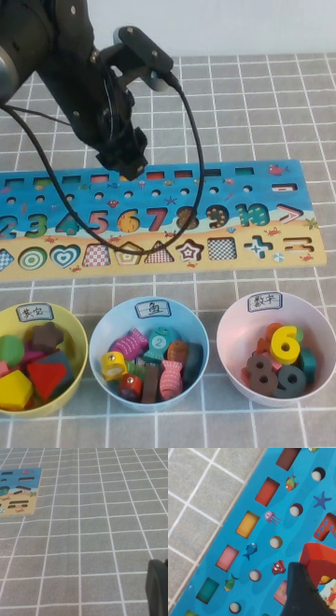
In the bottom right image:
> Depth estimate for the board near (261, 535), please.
about 212 mm
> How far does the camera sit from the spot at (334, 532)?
about 209 mm
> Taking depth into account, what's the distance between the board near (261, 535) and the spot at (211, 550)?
about 52 mm
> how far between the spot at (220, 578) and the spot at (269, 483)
about 107 mm
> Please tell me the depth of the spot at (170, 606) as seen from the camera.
about 225 mm
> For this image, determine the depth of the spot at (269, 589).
about 213 mm
